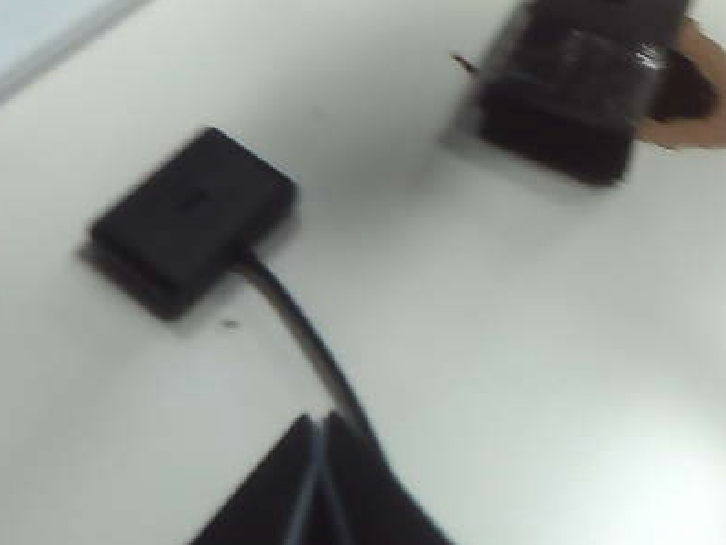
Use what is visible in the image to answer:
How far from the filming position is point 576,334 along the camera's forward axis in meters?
0.339

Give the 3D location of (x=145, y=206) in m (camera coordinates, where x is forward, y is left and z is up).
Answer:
(0.335, 0.089, 0.027)

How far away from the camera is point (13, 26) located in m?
0.383

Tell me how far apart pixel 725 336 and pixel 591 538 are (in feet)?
0.335

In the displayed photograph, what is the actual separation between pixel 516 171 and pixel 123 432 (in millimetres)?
202

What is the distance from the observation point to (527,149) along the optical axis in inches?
14.95

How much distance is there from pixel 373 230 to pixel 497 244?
0.175 ft

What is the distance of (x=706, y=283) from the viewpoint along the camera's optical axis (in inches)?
13.94

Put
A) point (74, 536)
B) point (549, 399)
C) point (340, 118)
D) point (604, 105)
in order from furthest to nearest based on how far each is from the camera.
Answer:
point (340, 118) > point (604, 105) > point (549, 399) > point (74, 536)

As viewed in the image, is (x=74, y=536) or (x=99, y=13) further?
(x=99, y=13)

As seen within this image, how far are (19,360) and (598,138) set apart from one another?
25.4 cm

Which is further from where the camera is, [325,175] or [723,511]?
[325,175]

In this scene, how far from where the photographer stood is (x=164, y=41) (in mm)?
408

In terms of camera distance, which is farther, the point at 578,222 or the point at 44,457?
the point at 578,222

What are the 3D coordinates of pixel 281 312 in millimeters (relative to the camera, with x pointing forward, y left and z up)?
(337, 33, -16)

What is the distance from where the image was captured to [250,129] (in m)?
0.383

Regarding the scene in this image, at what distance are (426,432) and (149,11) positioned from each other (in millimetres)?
255

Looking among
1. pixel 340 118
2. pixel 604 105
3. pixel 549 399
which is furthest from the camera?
pixel 340 118

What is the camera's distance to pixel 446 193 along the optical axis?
0.369 metres

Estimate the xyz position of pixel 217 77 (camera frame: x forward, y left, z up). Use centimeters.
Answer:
(39.7, 7.1, 9.5)

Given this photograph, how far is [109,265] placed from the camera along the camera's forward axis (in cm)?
34.3

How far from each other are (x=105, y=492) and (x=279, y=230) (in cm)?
12.6

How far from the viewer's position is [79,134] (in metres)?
0.376
